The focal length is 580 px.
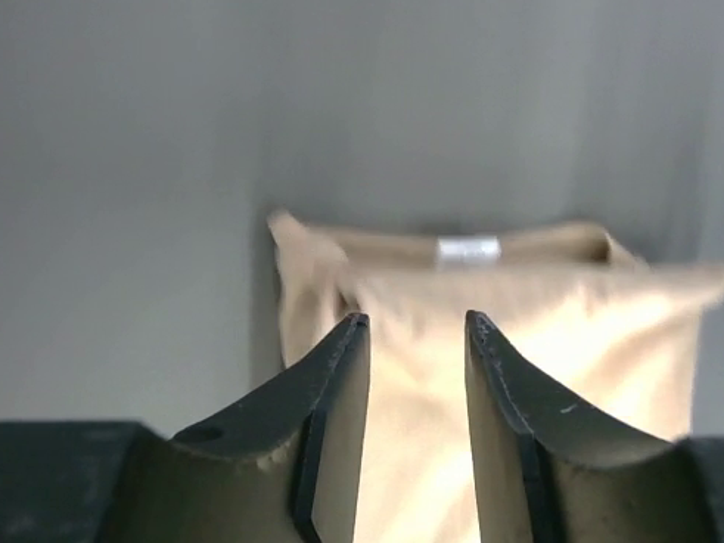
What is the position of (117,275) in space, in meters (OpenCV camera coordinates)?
(-0.076, 0.001, 0.187)

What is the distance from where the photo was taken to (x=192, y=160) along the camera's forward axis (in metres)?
0.190

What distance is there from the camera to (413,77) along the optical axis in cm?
22.2

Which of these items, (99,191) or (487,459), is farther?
(99,191)

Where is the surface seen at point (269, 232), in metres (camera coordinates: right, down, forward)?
(-0.032, -0.014, 0.207)

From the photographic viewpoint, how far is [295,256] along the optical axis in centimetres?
20.1

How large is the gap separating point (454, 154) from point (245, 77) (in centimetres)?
9.2

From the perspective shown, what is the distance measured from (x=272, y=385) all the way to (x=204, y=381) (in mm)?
119

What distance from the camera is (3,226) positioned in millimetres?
170

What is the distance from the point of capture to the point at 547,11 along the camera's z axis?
0.247 m

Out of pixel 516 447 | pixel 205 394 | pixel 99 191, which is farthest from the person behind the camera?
pixel 205 394

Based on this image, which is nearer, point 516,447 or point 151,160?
point 516,447

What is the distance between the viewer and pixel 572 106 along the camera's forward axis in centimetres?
26.6

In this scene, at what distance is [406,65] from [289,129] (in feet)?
0.177

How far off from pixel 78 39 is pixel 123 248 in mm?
62

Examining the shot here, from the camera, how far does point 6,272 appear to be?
0.173 metres

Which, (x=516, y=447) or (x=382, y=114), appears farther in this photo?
(x=382, y=114)

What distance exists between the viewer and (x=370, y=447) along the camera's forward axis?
0.717 ft

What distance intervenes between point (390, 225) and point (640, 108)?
164mm

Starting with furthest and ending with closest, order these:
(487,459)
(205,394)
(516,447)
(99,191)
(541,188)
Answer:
(541,188)
(205,394)
(99,191)
(487,459)
(516,447)

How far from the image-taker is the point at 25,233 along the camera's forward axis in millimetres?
173

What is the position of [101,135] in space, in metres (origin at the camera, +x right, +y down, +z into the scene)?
(-0.077, -0.041, 0.176)

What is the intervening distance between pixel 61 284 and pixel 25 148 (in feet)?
0.133
